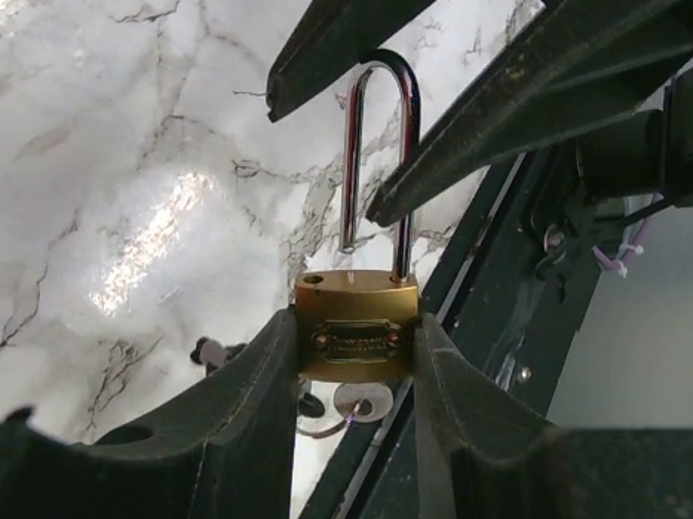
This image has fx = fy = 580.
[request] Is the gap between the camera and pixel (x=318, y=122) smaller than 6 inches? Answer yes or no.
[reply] No.
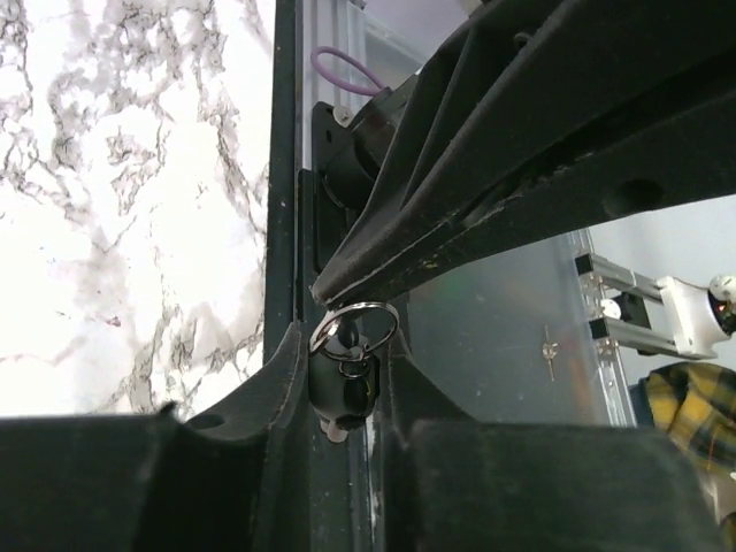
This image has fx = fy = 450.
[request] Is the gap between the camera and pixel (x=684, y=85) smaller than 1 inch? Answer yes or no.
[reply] No.
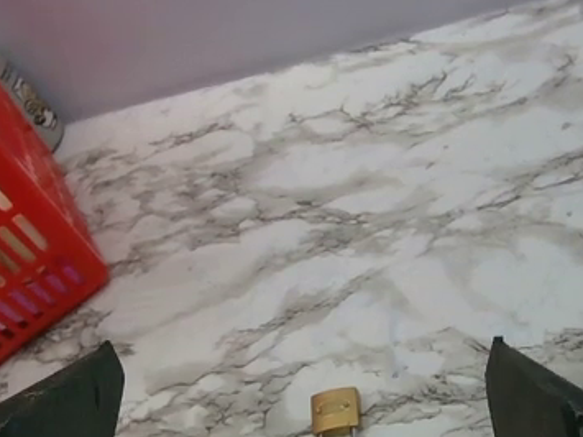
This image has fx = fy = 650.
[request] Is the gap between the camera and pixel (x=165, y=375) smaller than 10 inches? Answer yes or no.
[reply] No.
